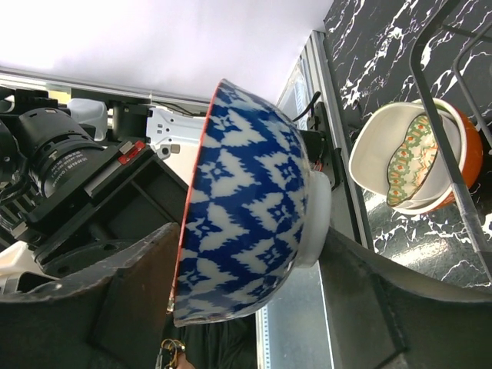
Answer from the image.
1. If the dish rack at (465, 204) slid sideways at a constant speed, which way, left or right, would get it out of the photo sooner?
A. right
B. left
A. right
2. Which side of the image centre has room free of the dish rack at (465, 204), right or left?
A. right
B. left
B. left
